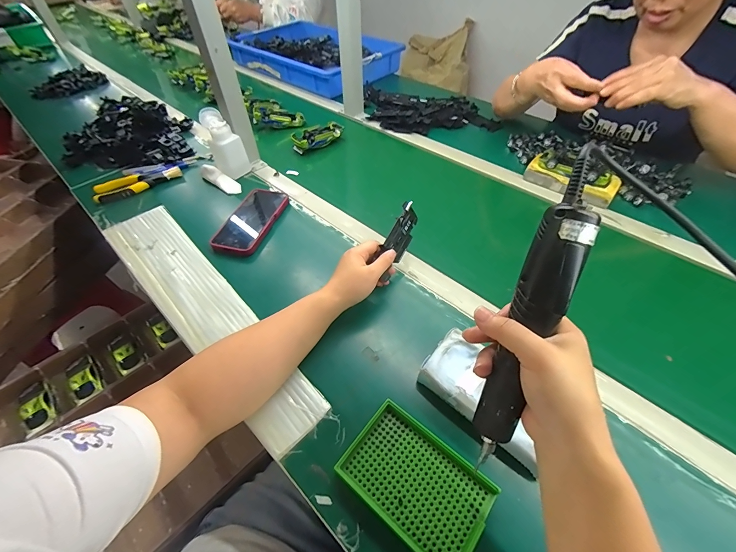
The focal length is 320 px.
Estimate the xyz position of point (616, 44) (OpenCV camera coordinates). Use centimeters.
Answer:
(54.4, -50.7, 69.8)

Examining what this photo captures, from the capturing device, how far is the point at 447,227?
0.896 m

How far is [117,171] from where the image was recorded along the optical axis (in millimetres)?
701

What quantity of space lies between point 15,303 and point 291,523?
2.411 feet

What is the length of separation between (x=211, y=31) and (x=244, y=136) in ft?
0.594

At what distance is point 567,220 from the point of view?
0.750 feet

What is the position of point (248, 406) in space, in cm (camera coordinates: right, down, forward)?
(-13.3, 14.6, 35.7)

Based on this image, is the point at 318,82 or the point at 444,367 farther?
the point at 318,82

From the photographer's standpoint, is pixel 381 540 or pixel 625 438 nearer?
pixel 381 540

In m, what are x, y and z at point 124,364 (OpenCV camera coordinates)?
(-0.485, 0.177, 0.637)

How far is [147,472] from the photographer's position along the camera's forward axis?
0.847 ft

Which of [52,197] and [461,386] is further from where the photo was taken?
[52,197]

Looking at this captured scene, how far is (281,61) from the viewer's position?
3.247ft

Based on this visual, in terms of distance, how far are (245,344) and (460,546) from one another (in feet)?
0.944

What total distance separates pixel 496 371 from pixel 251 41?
1.337 m

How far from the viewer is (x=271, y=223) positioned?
23.04 inches

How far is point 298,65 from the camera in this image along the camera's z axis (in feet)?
3.148

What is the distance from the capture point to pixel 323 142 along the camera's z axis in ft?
2.511

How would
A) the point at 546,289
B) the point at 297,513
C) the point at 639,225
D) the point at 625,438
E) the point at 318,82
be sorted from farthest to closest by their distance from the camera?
the point at 318,82 → the point at 639,225 → the point at 297,513 → the point at 625,438 → the point at 546,289

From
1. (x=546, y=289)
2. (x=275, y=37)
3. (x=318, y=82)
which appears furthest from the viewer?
(x=275, y=37)

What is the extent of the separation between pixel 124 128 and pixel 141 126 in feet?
0.124

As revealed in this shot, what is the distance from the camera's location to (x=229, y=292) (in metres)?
0.493

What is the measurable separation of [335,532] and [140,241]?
556 mm
